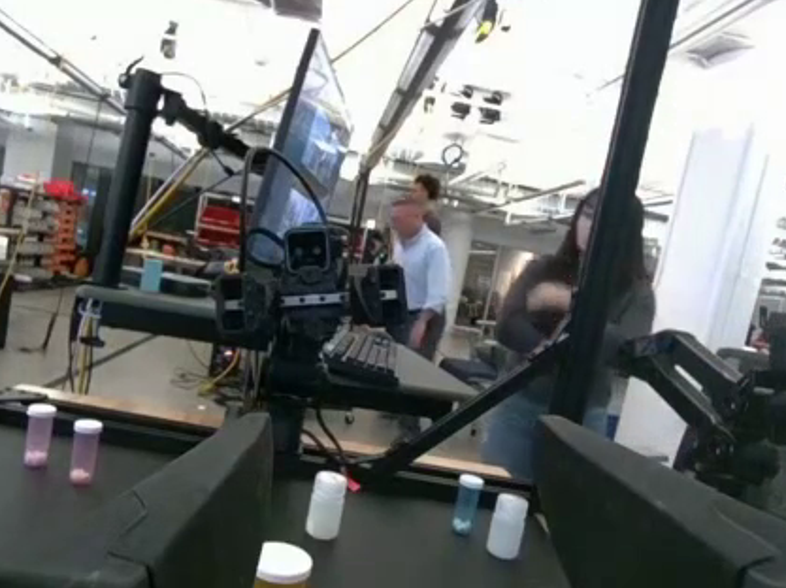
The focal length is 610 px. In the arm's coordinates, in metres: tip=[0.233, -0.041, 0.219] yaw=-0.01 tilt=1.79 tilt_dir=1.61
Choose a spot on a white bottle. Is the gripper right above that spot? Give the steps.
White bottle: at (327, 507)
Where the gripper would land: below the picture
Gap right in the picture ≈ 0.001 m
Gap up in the picture ≈ 0.385 m
Picture right, in the arm's axes = (cos(yaw), sin(yaw)) = (cos(-0.01), sin(-0.01)) = (1.000, -0.010)
Picture up, in the arm's axes = (-sin(yaw), cos(yaw)) = (0.010, 1.000)
Move = gap right * picture right + gap up * picture up = 0.001 * (1.000, -0.010) + 0.385 * (0.010, 1.000) = (0.005, 0.385) m
New position = tip + move = (0.233, -0.041) + (0.005, 0.385) = (0.238, 0.344) m
Length of the move = sqrt(0.005^2 + 0.385^2) = 0.385 m
Lined up (within 0.02 m)? 0.385 >= 0.02, so no
